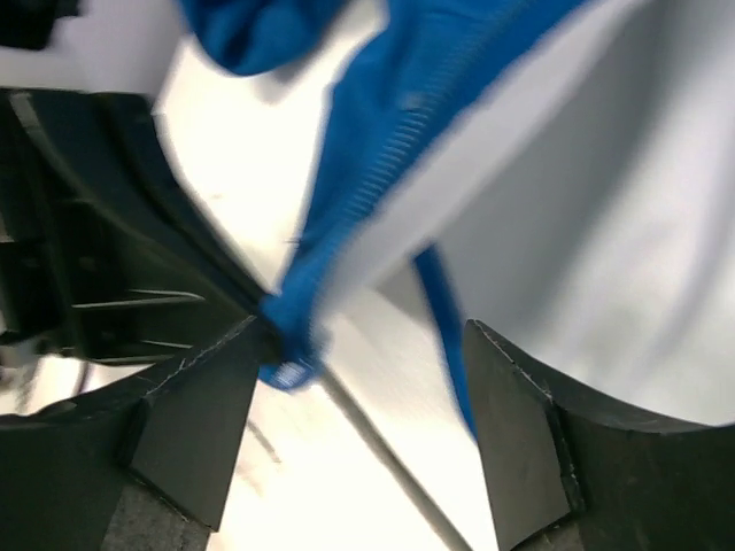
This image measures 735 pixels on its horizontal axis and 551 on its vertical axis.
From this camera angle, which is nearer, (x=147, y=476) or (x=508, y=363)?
(x=147, y=476)

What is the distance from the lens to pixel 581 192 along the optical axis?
256 mm

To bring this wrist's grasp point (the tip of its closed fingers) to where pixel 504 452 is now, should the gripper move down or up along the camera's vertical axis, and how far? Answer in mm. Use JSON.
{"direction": "down", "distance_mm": 22}

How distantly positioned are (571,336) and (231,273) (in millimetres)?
191

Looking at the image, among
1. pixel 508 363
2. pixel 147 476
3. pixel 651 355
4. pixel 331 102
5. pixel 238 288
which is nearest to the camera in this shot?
pixel 147 476

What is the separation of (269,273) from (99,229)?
25.8 cm

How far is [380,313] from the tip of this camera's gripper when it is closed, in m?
0.191

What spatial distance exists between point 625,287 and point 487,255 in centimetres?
8.2

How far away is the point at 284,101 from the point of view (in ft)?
1.383

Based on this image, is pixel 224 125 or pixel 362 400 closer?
pixel 362 400

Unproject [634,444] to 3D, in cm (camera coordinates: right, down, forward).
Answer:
(2.8, 1.9, 4.9)

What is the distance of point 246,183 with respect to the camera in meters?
0.451

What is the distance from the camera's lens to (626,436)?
0.053 m

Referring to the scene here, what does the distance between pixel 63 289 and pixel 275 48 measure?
28.3cm

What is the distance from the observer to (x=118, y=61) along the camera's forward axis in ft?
1.772

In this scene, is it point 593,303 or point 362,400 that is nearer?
point 593,303

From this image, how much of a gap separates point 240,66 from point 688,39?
318mm

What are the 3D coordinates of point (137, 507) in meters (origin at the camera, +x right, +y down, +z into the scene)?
(-0.040, 0.039, 0.074)

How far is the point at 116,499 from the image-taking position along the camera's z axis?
69mm

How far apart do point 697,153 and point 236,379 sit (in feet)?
0.781

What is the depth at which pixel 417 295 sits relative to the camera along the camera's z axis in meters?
0.320

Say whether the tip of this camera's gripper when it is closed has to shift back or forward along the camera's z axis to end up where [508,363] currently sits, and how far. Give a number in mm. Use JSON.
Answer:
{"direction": "back", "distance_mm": 47}

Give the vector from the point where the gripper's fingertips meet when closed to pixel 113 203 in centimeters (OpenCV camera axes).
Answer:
(-8.4, -4.2, 0.3)

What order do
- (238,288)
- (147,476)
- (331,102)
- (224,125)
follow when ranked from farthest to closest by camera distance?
(224,125) → (331,102) → (238,288) → (147,476)

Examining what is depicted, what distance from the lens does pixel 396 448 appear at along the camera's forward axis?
32.4 cm

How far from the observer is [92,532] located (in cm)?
6.7

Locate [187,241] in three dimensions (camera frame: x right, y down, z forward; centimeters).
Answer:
(-6.8, -1.1, 16.2)
